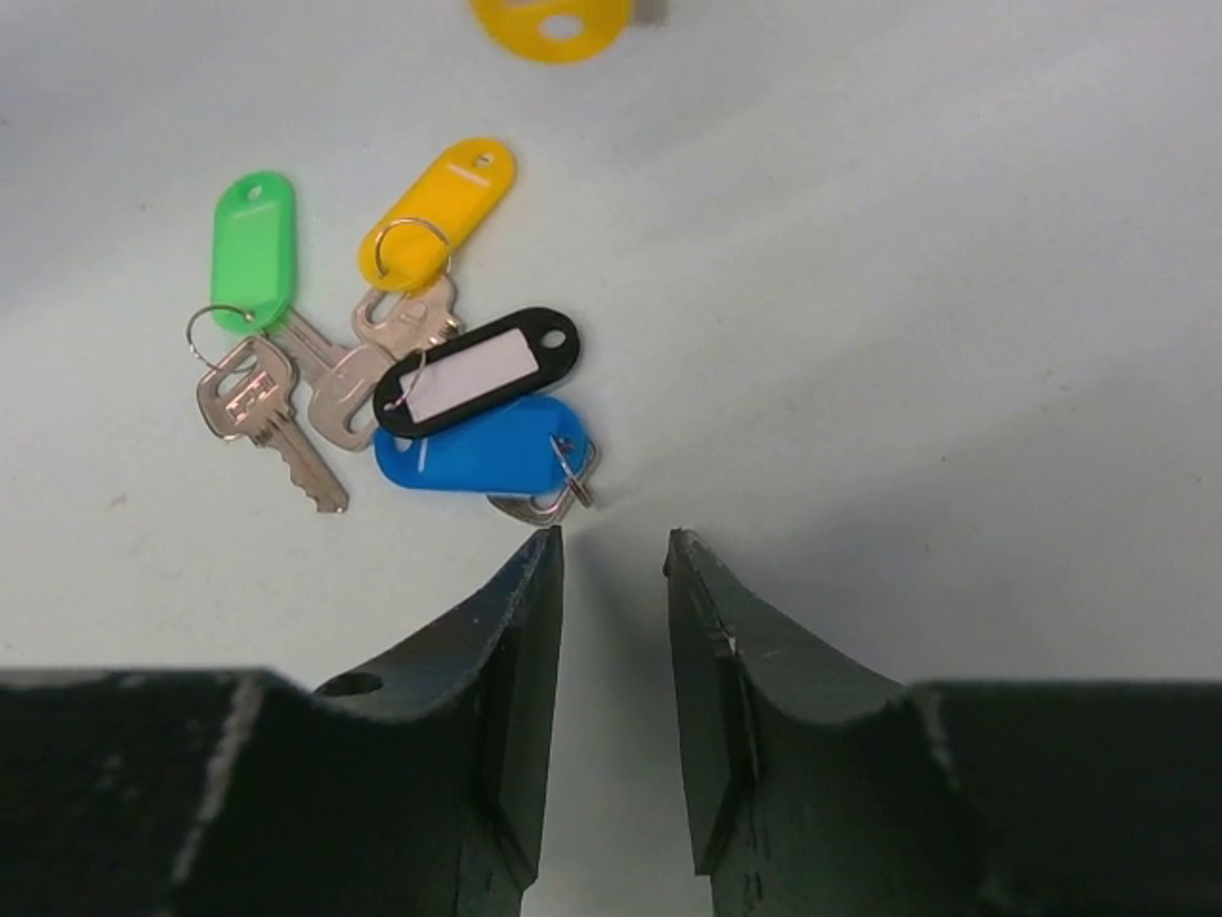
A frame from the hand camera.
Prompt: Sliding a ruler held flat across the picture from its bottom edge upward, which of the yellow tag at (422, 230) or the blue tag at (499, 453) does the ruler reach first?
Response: the blue tag

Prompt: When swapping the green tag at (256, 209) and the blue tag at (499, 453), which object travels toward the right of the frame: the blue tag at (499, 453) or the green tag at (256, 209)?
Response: the green tag

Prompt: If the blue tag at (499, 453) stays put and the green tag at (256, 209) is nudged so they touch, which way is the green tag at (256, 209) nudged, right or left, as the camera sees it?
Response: right

